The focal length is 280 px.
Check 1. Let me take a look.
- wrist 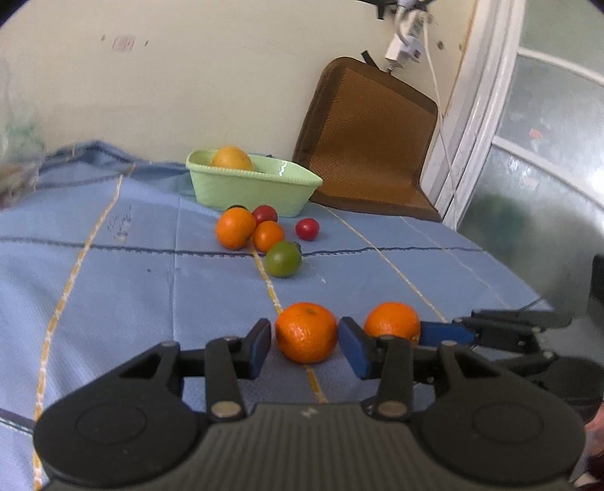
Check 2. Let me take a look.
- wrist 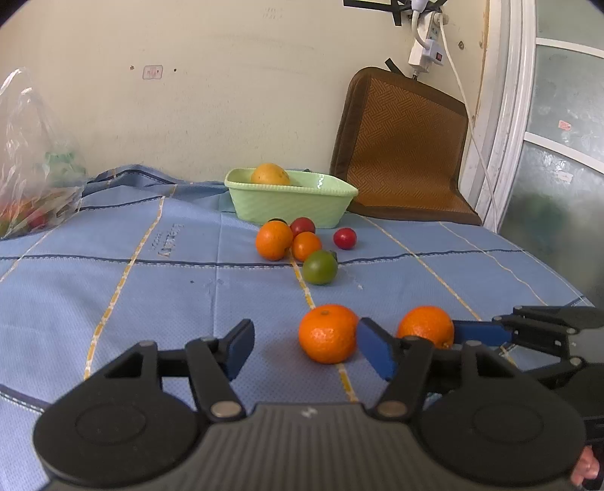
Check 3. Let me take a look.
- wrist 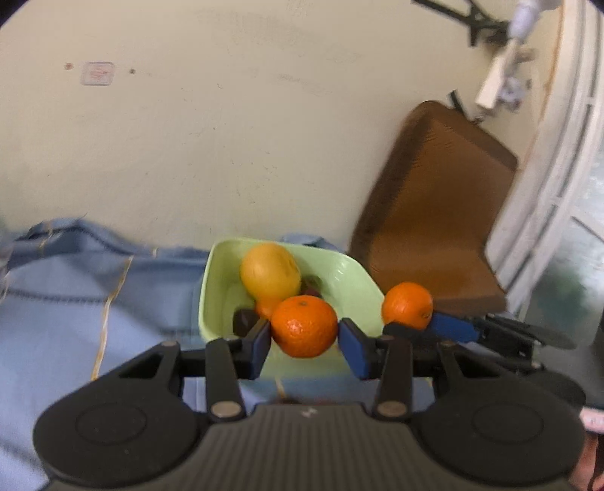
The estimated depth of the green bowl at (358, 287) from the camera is 32cm.
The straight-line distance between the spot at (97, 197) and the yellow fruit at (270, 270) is 22cm.
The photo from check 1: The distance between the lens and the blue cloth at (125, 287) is 17cm.
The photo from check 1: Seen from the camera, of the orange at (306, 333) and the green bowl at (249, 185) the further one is the green bowl.
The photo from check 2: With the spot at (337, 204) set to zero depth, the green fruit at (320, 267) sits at -12cm.
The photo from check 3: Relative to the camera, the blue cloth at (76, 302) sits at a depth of 20cm.
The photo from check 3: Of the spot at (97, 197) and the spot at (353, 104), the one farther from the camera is the spot at (353, 104).
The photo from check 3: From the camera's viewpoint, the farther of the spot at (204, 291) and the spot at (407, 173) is the spot at (407, 173).
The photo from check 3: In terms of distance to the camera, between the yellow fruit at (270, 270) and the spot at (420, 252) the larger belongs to the spot at (420, 252).
